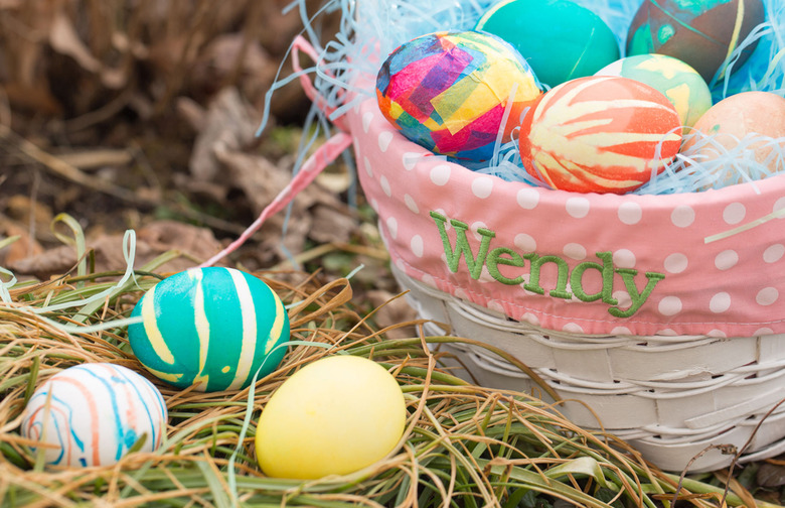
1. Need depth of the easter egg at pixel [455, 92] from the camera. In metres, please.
0.363 m
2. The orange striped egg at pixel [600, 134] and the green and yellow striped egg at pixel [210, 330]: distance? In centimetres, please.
15.1 cm
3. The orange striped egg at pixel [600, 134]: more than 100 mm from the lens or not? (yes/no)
yes
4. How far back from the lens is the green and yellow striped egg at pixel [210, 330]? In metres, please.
0.346 m
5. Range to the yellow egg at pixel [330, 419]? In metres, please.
0.312 m
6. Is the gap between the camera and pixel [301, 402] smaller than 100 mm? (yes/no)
no
